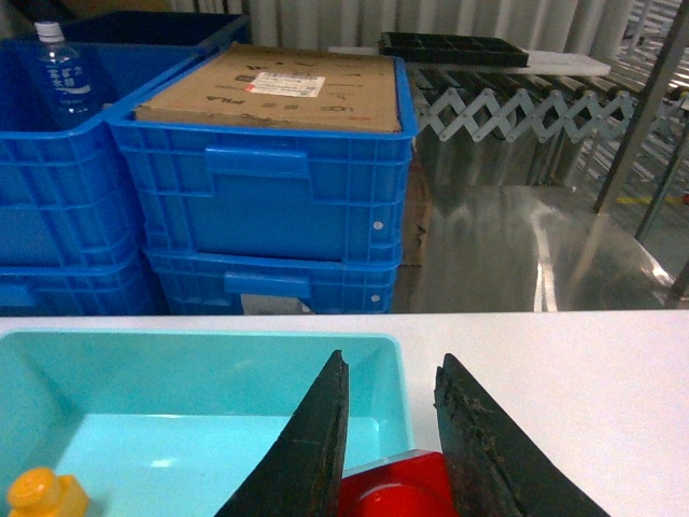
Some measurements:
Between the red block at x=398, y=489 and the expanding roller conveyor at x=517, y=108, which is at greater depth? the expanding roller conveyor
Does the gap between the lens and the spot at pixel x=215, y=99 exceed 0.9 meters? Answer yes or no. no
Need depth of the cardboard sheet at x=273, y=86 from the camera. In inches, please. around 23.7 inches
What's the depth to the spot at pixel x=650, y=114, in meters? around 1.032 meters
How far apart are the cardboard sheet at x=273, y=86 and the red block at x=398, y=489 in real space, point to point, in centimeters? around 60.9 centimeters
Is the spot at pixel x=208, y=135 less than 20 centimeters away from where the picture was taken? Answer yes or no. no
